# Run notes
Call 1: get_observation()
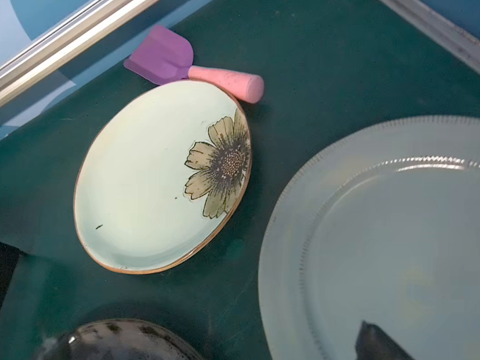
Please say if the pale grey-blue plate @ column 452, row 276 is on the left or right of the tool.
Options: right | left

right

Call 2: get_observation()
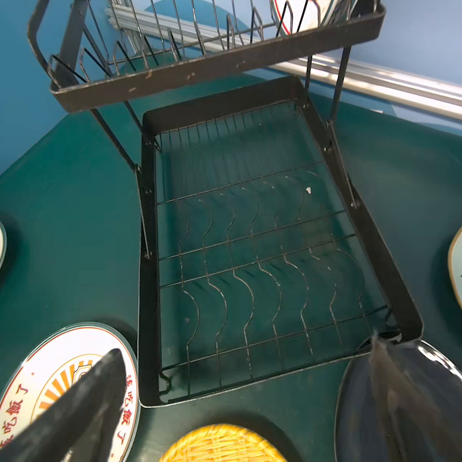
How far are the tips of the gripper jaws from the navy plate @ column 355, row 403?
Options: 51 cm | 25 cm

25 cm

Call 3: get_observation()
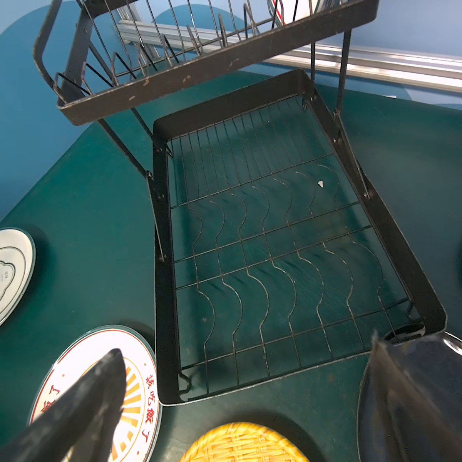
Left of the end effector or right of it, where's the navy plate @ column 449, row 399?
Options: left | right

right

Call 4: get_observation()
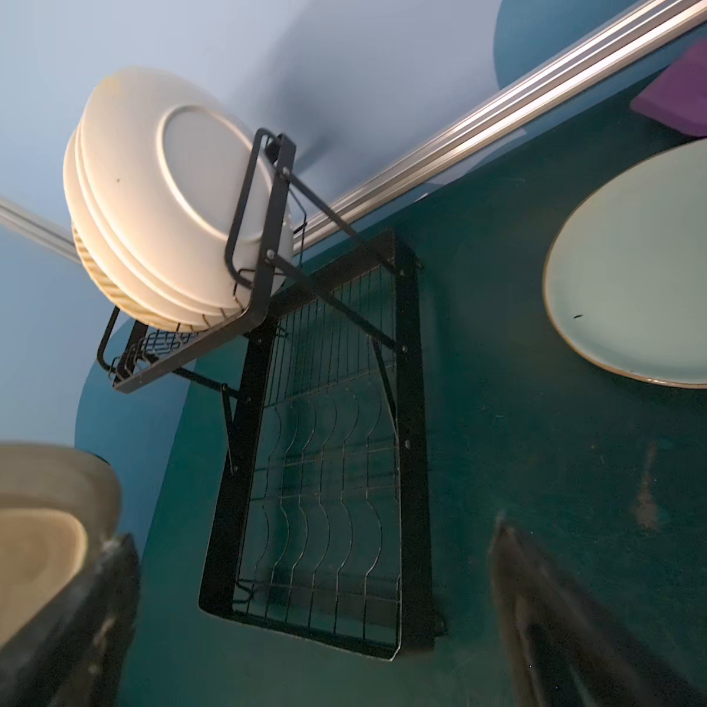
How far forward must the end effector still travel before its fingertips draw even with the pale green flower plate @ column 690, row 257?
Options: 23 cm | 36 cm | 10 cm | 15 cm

23 cm

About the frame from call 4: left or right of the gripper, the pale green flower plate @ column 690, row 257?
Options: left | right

right

